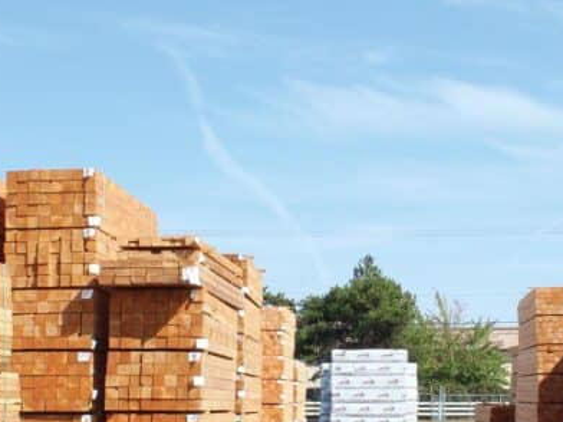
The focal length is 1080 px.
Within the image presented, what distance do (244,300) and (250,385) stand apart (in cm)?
260

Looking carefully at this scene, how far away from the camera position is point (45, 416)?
11.5 m

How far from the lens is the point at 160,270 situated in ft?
36.9

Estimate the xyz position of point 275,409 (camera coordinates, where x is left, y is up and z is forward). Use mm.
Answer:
(161, -4854, 26048)

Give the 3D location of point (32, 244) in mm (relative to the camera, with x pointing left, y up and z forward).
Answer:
(2666, -373, 11703)

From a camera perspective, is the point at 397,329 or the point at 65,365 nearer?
the point at 65,365

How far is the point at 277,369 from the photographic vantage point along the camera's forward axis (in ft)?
85.8

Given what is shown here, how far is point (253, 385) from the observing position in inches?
783

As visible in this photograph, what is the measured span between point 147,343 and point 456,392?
152 ft

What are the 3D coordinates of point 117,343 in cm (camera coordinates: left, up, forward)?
(176, -143, 1154)

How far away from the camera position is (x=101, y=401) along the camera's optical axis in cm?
1159

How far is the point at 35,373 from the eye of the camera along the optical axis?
11.6 meters

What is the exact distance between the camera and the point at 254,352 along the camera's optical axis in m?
20.1

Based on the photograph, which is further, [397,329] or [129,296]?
[397,329]

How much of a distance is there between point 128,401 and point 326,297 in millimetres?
50257

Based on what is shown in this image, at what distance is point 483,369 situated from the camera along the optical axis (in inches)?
2198

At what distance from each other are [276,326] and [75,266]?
49.5 feet

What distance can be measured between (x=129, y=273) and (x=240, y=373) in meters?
6.71

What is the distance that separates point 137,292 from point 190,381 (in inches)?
43.4

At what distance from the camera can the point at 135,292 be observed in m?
11.5
